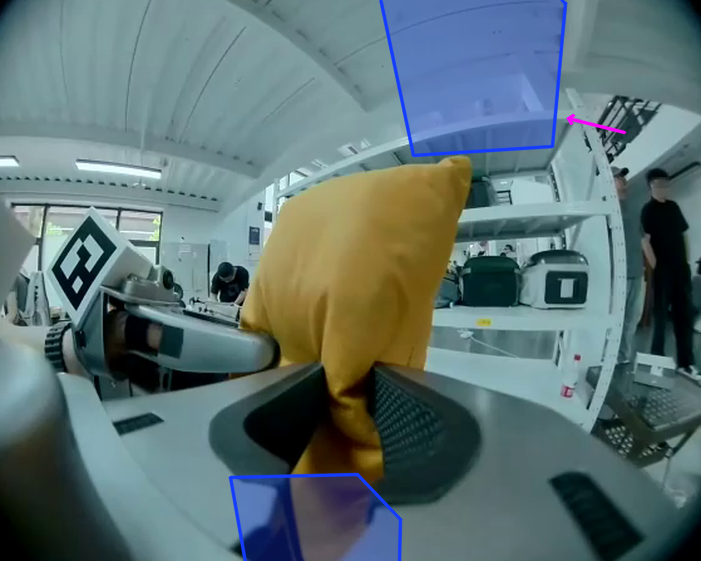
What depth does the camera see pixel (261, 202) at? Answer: 430.4 centimeters
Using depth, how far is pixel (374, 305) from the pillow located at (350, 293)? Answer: 1.4 centimeters
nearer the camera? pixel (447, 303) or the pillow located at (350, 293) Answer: the pillow located at (350, 293)
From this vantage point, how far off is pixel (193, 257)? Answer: 290.9 centimeters
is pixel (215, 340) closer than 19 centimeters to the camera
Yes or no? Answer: yes
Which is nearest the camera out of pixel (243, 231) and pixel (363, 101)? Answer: pixel (363, 101)
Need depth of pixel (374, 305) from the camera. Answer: 9.6 centimeters
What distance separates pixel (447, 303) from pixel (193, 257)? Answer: 399.2 centimeters
